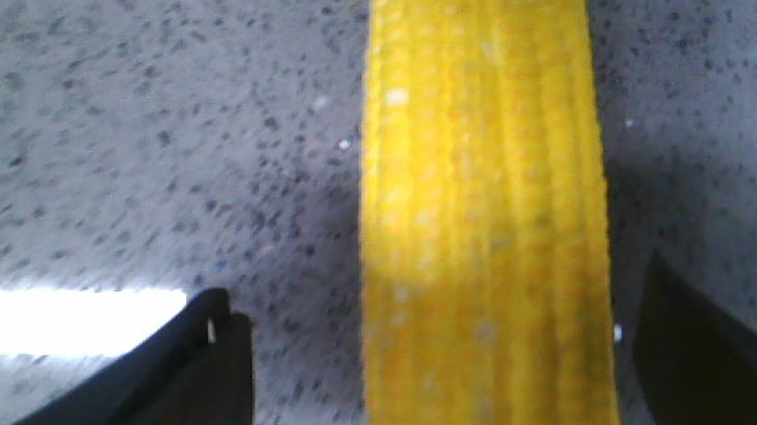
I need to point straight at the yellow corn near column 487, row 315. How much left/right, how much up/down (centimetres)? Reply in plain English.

The move is 0.8 cm right and 0.3 cm up.

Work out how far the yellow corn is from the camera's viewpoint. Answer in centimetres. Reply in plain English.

I'd say 11.7 cm.

